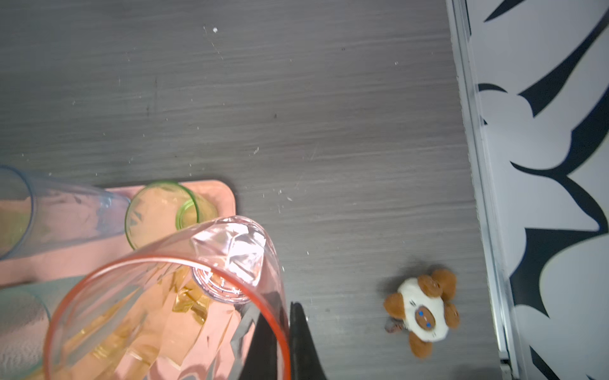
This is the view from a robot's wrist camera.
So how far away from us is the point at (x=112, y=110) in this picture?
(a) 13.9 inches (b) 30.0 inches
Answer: a
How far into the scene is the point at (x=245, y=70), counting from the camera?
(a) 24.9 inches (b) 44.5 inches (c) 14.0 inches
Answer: c
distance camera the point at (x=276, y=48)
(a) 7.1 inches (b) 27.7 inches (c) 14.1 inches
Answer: c
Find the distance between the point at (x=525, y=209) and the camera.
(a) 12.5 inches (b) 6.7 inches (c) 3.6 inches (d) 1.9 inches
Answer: a
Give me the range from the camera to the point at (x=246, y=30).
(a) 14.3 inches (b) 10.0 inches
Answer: a
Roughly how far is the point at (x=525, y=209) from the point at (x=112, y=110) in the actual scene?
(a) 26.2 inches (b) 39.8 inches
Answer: a
